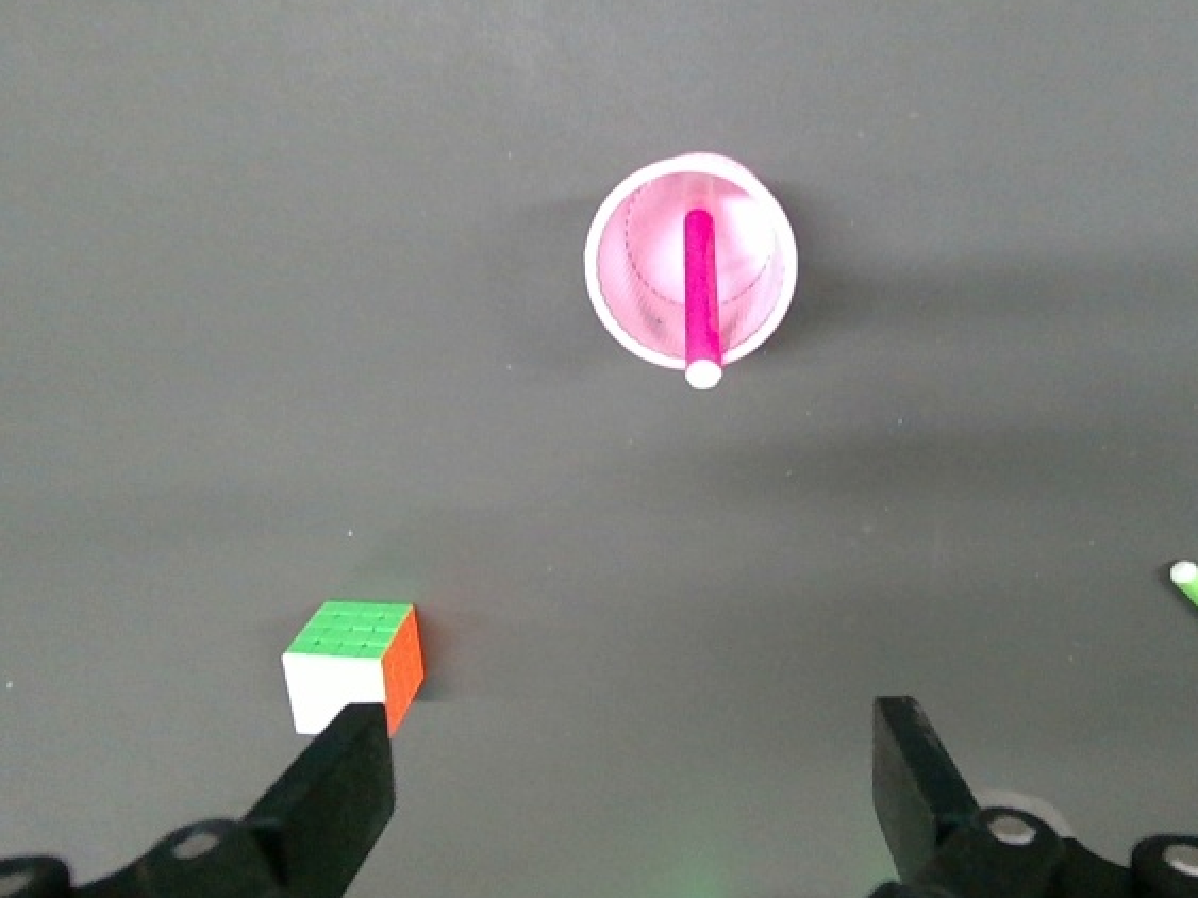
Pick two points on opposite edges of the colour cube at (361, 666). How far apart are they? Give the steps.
Actual span ≈ 8.5 cm
Opposite edges: (284, 669), (424, 665)
Span in the image = sqrt((424 - 284)^2 + (669 - 665)^2) = 140 px
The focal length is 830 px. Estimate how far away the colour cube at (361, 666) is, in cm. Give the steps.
Distance = focal length * actual span / span in the image = 830 * 8.5 / 140 = 50.4 cm
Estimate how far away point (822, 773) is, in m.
0.568
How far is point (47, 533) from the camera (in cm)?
52.7
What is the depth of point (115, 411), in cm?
49.1
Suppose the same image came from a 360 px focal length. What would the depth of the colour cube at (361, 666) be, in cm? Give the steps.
Distance = focal length * actual span / span in the image = 360 * 8.5 / 140 = 21.9 cm
